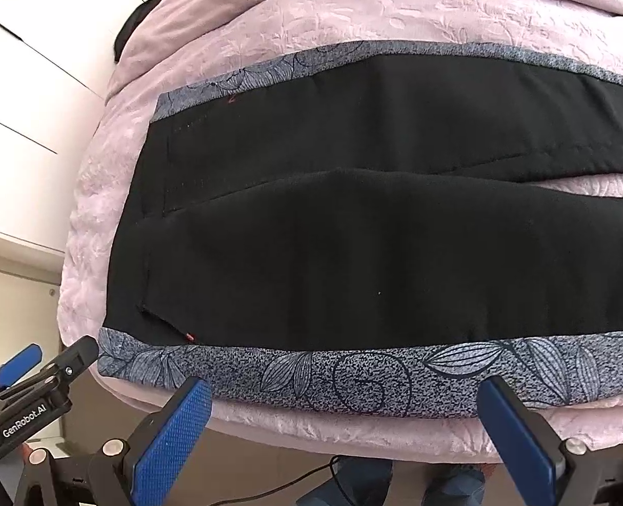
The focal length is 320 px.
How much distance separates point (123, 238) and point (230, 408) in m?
0.23

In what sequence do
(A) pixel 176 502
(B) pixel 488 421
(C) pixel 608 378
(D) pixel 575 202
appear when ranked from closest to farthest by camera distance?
(B) pixel 488 421 → (C) pixel 608 378 → (D) pixel 575 202 → (A) pixel 176 502

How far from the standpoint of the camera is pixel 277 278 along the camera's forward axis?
233mm

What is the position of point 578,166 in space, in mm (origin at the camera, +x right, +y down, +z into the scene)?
(216, -81, 185)

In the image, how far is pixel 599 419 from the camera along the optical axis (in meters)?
0.12

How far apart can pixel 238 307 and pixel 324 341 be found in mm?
76

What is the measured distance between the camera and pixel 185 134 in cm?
33.2

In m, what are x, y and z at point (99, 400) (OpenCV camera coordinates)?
(-0.906, 0.571, 0.990)

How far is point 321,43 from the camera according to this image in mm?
294

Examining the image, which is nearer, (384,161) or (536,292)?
(536,292)

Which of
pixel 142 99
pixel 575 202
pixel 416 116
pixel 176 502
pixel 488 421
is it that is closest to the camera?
pixel 488 421

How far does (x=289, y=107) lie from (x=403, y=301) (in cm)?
21.5

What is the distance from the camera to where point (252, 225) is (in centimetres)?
24.9

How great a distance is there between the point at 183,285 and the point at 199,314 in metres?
0.03

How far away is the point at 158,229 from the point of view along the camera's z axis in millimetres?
300

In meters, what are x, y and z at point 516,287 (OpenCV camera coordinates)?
(0.126, 0.019, 0.165)

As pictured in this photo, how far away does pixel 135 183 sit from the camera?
1.121 ft

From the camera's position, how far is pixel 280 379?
20.8 cm

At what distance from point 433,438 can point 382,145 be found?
226mm

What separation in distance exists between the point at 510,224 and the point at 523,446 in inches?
5.81

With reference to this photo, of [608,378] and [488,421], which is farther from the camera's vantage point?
[608,378]

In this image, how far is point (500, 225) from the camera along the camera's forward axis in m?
0.17

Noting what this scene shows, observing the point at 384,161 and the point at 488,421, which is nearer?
the point at 488,421
